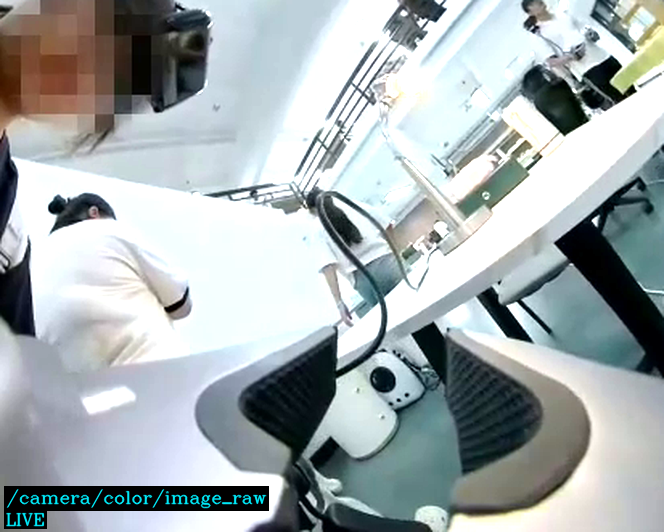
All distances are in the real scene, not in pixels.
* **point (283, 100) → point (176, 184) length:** 11.3 feet.
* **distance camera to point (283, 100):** 15.3 feet.
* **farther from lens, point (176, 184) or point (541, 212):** Point (176, 184).
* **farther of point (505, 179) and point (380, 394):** Point (380, 394).
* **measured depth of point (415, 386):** 4.8 feet.
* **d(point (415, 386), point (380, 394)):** 0.8 feet.
